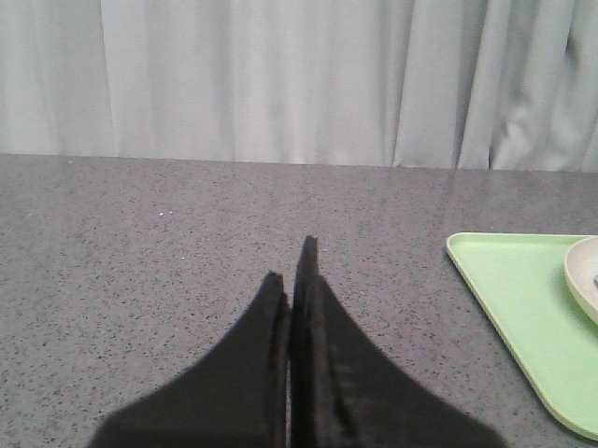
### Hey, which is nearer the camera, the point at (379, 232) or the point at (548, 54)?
The point at (379, 232)

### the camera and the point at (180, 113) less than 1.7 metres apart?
Yes

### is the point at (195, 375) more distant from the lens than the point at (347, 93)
No

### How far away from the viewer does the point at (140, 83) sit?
0.675 metres

